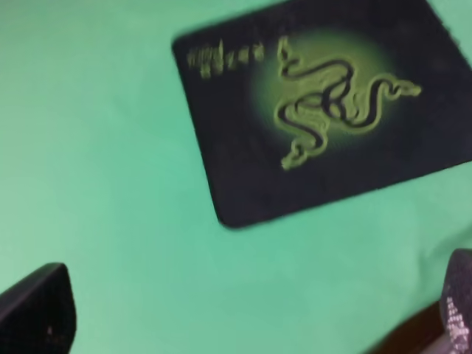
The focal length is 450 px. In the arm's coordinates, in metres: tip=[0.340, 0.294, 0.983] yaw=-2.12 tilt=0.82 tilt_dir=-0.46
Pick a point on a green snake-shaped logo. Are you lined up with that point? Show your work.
Green snake-shaped logo: pixel (305, 117)
Going straight down, the gripper lands at: (275, 346)
Gap right in the image ≈ 0.039 m
Gap up in the image ≈ 0.209 m
Image right, in the arm's axes = (cos(yaw), sin(yaw)) = (cos(-2.12), sin(-2.12)) = (-0.522, -0.853)
Image up, in the arm's axes = (-sin(yaw), cos(yaw)) = (0.853, -0.522)
Move = gap right × image right + gap up × image up = 0.039 × (-0.522, -0.853) + 0.209 × (0.853, -0.522) = (0.158, -0.142) m
New position = tip + move = (0.340, 0.294) + (0.158, -0.142) = (0.498, 0.152) m
Length of the move = √(0.158² + (-0.142)²) = 0.212 m
Lined up (within 0.02 m)? 0.212 ≥ 0.02, so no
